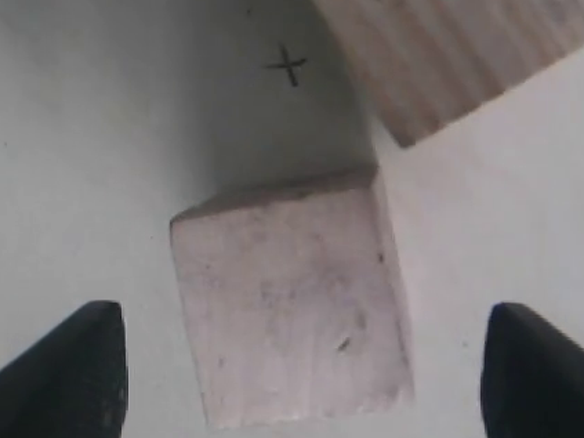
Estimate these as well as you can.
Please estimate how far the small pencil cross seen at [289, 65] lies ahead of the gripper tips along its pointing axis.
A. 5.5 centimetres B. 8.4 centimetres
A. 5.5 centimetres
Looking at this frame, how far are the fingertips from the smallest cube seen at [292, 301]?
0.7 centimetres.
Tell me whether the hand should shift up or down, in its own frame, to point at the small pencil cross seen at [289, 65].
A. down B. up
B. up
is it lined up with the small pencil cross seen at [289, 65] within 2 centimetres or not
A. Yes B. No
B. No
